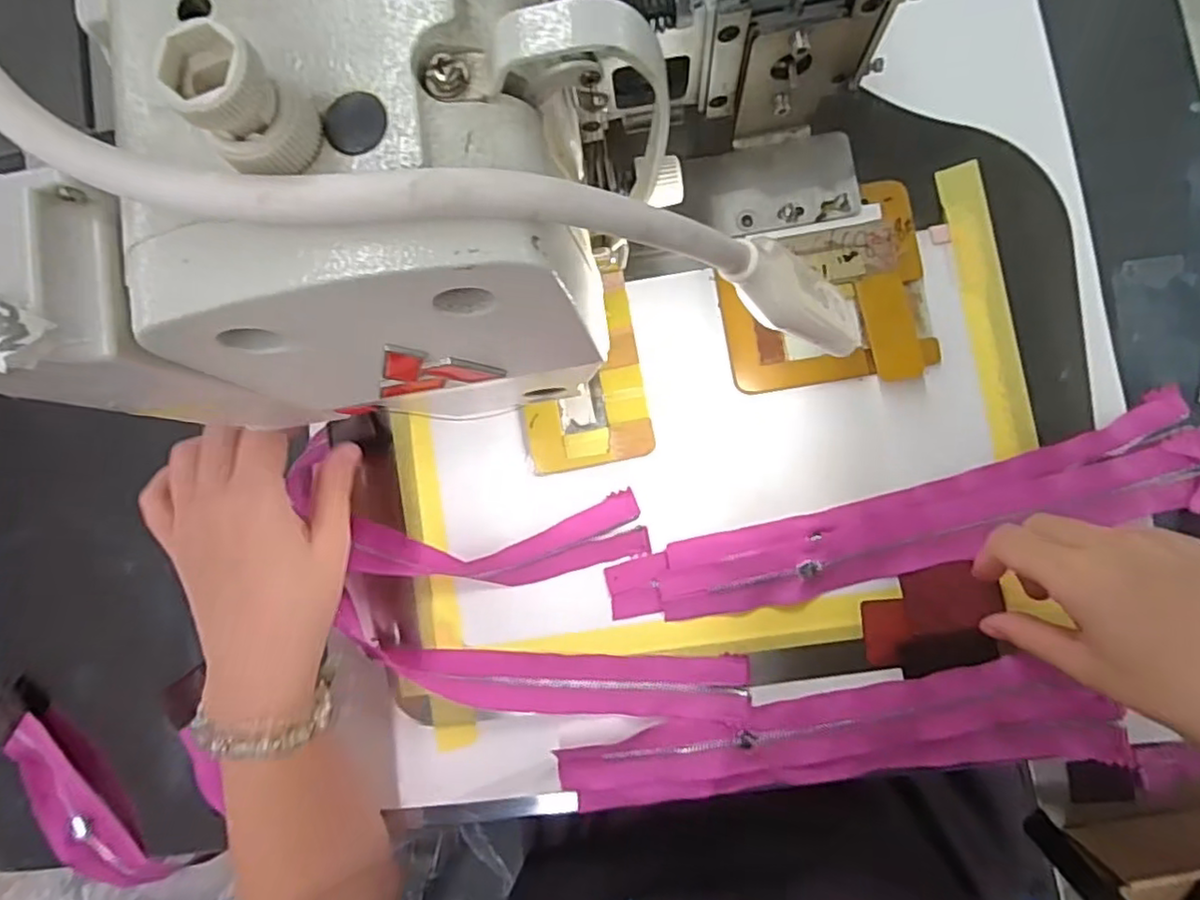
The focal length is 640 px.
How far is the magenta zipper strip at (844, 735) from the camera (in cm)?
34.7
